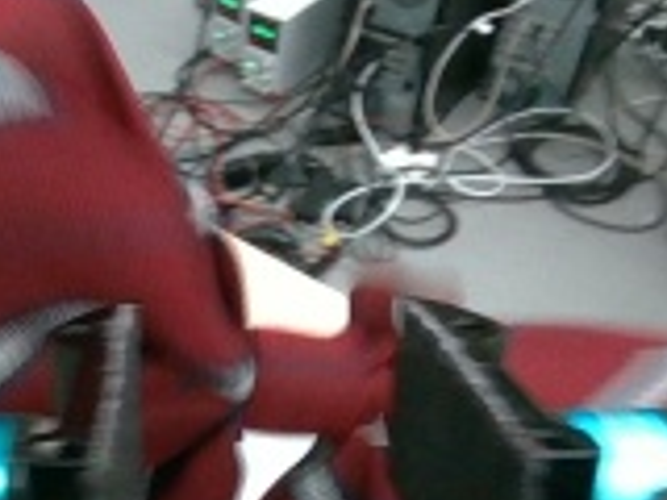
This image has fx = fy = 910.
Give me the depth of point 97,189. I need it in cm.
approx. 9.6cm

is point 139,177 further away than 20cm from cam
no

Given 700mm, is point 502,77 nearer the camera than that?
no

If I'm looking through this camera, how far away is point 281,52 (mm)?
approx. 1631mm

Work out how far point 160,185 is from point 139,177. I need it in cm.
approx. 0.3cm

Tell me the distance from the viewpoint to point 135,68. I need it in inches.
approx. 68.7in

